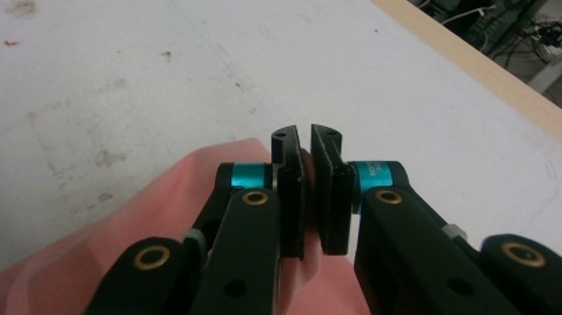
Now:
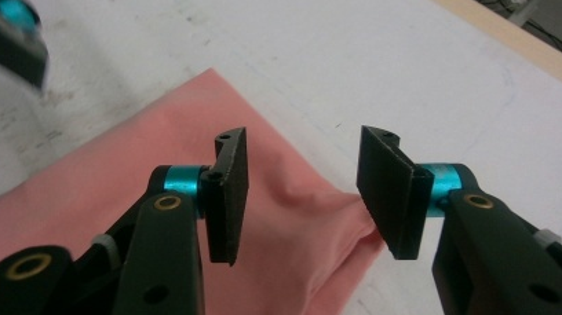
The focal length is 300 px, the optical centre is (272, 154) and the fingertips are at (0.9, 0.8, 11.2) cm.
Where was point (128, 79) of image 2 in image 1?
[177, 144]
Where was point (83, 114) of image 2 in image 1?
[133, 178]
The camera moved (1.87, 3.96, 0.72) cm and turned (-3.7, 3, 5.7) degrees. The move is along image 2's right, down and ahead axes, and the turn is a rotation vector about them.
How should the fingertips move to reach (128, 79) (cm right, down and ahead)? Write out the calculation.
Match in image 1: (177, 144)
Lens distortion: small
Without the rotation = (177, 144) rotated by (3.7, -3, -5.7) degrees = (158, 135)
Shift in y = 135 − 79 = 56 px
Pixels from centre = 135 − 154 = -19 px
Depth = (focal length × move down − pixels from centre × move ahead) ÷ shift = (300 × 3.96 − (-19) × 0.72) ÷ 56 = (1188 − (-13.68)) ÷ 56 = 1201.68 ÷ 56 = 21.5 cm
Right of the camera ≈ -10.4 cm
Down from the camera ≈ -5.5 cm
From the fingertips = (right, down, depth) − fingertips = (-10.4, -5.5, 21.5) − (0.9, 0.8, 11.2) = (-11.3, -6.3, 10.3) cm
Between the fingers? no
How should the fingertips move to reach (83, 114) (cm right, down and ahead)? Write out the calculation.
Match in image 1: (133, 178)
Lens distortion: small
Without the rotation = (133, 178) rotated by (3.7, -3, -5.7) degrees = (116, 174)
Shift in y = 174 − 114 = 60 px
Pixels from centre = 174 − 154 = 20 px
Depth = (focal length × move down − pixels from centre × move ahead) ÷ shift = (300 × 3.96 − 20 × 0.72) ÷ 60 = (1188 − 14.4) ÷ 60 = 1173.6 ÷ 60 = 19.6 cm
Right of the camera ≈ -12.5 cm
Down from the camera ≈ -2.7 cm
From the fingertips = (right, down, depth) − fingertips = (-12.5, -2.7, 19.6) − (0.9, 0.8, 11.2) = (-13.4, -3.5, 8.4) cm
Between the fingers? no
